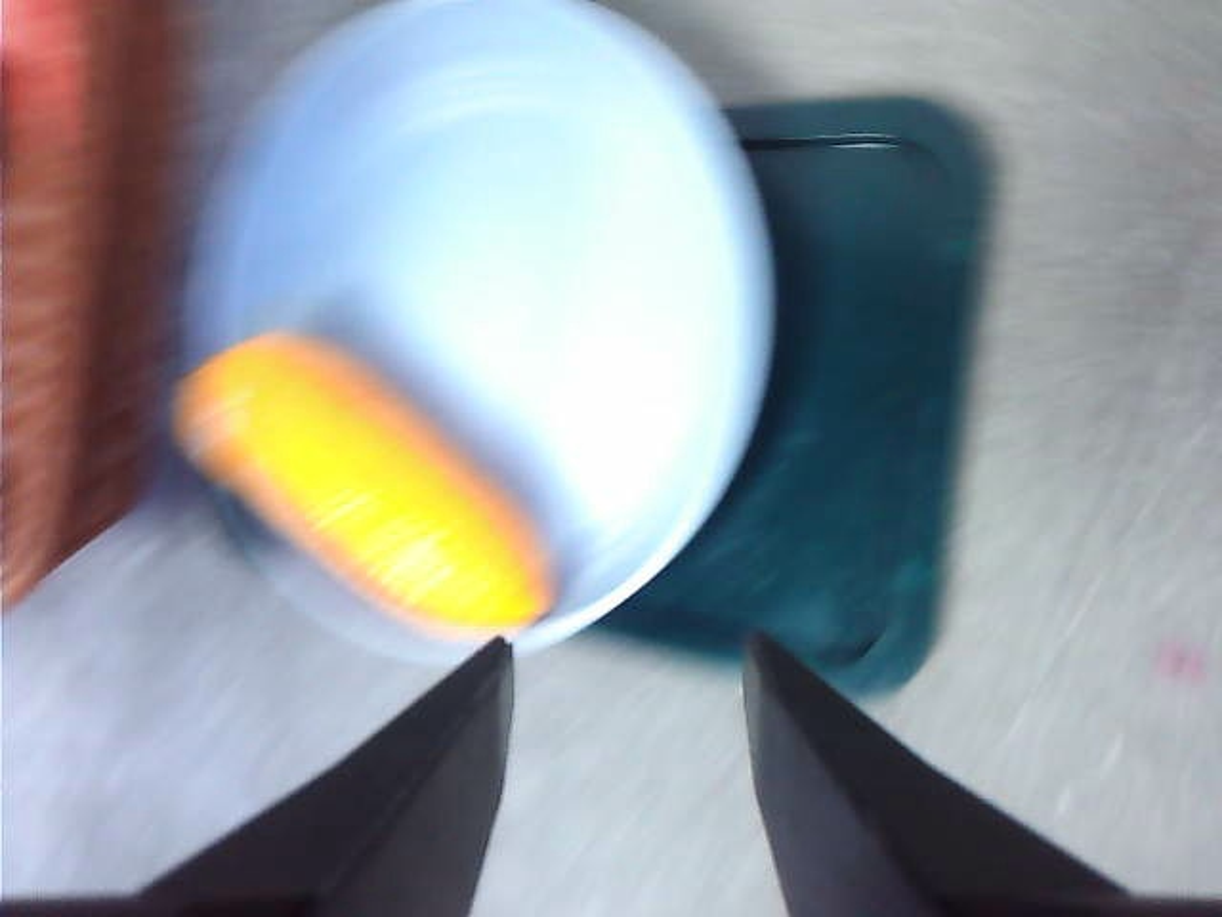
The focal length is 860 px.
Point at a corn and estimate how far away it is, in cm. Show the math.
Pixel: (365, 488)
Edges: (207, 362), (539, 617)
Span in the image = √((539 − 207)² + (617 − 362)²) = 419 px
True span ≈ 13.3 cm
Distance = focal length × true span / span in the image = 860 × 13.3 / 419 = 27.3 cm
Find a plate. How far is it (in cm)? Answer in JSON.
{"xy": [518, 251], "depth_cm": 27.7}
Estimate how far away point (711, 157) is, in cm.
23.8
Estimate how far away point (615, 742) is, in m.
0.268
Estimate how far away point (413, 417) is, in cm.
27.8
